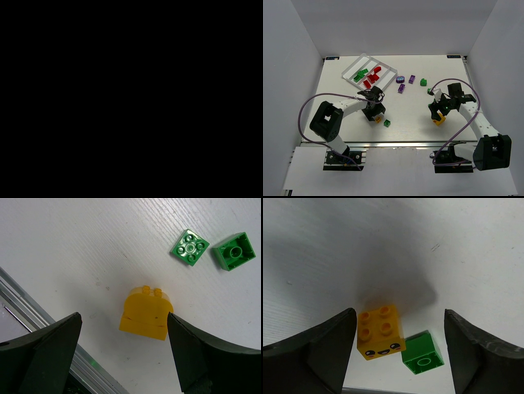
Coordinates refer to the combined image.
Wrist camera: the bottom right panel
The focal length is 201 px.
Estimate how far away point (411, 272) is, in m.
0.14
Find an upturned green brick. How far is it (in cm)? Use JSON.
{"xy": [423, 352], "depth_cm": 17.7}
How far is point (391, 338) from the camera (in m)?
0.14
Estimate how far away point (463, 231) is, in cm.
12.7
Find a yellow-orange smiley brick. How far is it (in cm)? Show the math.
Pixel: (378, 330)
Edge pixels: (371, 309), (384, 355)
Span in the image = sqrt((384 - 371)^2 + (355 - 309)^2) = 48 px
Actual span: about 3.6 cm
Depth = focal length * actual span / span in the image = 201 * 3.6 / 48 = 15.1 cm
